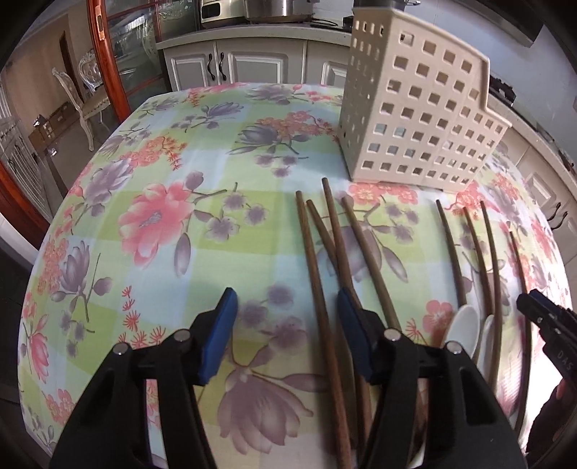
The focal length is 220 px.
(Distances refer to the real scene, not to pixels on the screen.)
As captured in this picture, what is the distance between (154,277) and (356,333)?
135mm

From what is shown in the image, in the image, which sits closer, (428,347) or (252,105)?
(428,347)

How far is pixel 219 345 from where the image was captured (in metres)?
0.084

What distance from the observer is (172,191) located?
17.9cm

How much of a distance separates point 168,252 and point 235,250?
0.052 metres

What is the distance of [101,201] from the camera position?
0.174 m

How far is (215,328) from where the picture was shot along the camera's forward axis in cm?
8.5

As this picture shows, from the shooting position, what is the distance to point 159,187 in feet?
0.598

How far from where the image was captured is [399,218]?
17.0 cm

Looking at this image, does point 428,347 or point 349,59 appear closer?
point 428,347

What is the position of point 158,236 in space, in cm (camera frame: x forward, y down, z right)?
(15.4, -0.1, -10.1)

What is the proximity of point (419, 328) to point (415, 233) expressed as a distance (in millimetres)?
79

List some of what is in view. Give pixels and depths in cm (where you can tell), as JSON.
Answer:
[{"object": "chair", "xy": [91, 107]}, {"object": "floral tablecloth", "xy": [162, 224], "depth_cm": 16.0}, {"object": "cream perforated utensil basket", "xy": [418, 112], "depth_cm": 12.0}]

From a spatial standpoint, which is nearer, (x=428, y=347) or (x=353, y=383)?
(x=428, y=347)

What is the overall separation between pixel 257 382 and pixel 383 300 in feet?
0.307

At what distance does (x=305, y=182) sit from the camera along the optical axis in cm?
18.7

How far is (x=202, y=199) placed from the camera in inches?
6.87

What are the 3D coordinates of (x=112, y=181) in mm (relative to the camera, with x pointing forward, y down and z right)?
(190, -64, -200)
